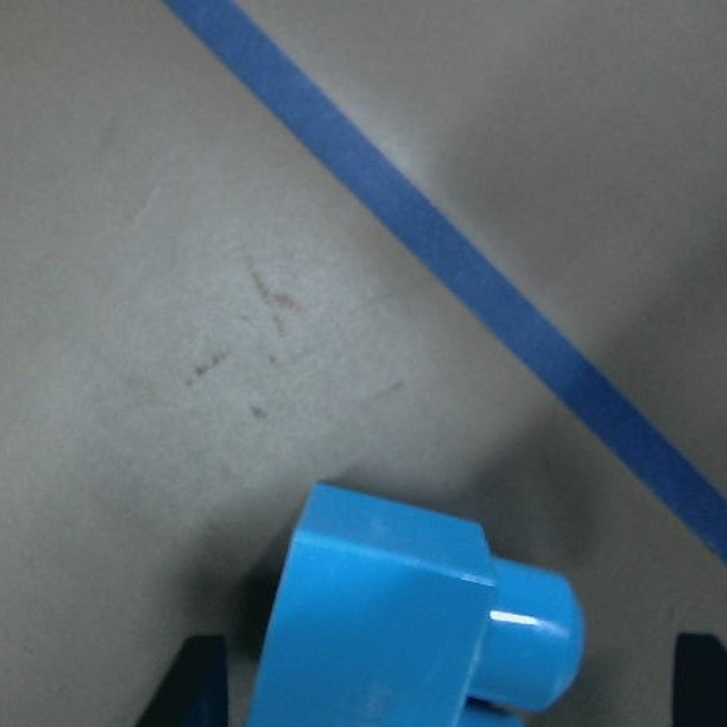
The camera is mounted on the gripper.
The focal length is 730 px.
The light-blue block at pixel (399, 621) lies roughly 1.4 inches from the fingertips.
